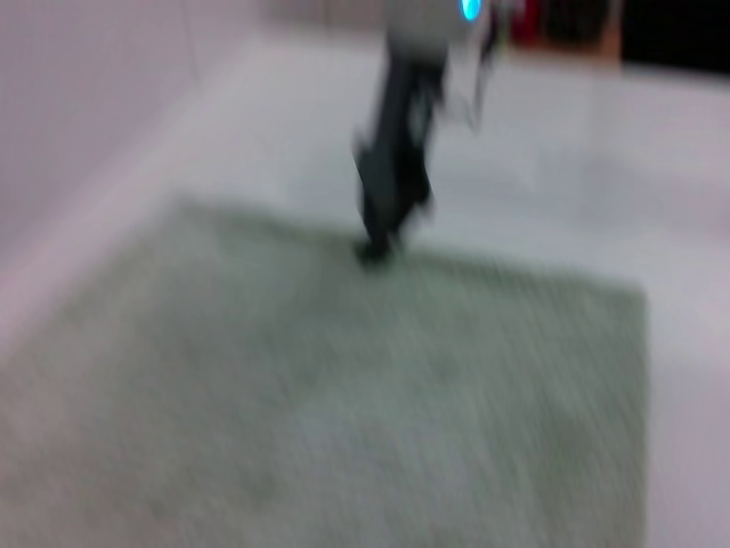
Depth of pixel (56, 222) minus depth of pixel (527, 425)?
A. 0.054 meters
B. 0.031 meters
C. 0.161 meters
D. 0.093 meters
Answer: C.
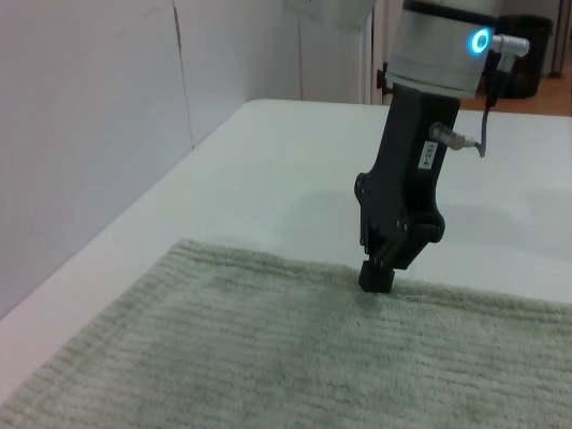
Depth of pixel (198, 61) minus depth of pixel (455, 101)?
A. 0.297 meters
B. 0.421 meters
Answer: A.
